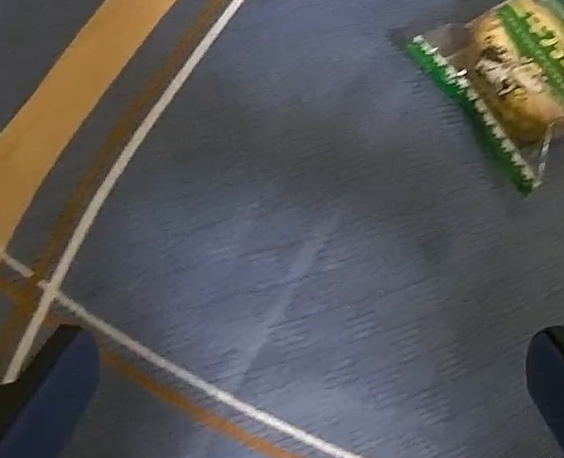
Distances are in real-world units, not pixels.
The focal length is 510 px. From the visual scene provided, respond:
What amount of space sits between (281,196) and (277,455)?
0.253ft

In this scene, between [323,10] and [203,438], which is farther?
[323,10]

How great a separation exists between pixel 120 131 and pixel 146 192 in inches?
0.89

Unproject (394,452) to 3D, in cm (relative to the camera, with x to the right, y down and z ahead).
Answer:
(3.3, 6.7, 13.9)

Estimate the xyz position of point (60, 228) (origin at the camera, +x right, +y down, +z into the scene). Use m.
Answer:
(-0.068, 0.001, 0.147)

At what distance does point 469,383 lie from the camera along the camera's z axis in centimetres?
14.5

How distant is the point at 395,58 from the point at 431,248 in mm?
67

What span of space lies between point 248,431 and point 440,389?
0.191 feet

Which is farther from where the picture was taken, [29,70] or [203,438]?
[29,70]

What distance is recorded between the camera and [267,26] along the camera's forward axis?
0.167 m

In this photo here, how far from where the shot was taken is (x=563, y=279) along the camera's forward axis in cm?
15.4

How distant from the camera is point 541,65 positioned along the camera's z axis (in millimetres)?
150

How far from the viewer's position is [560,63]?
0.150m

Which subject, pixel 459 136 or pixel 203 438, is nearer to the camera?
pixel 203 438

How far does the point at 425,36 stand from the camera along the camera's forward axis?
16.6 centimetres

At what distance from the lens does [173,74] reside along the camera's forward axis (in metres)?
0.160

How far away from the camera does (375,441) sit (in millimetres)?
140

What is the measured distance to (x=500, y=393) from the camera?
14.5 centimetres

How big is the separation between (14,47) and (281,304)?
131 millimetres

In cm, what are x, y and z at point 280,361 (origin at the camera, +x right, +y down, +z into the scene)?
(-0.1, 3.8, 14.4)

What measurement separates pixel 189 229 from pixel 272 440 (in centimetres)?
6.7
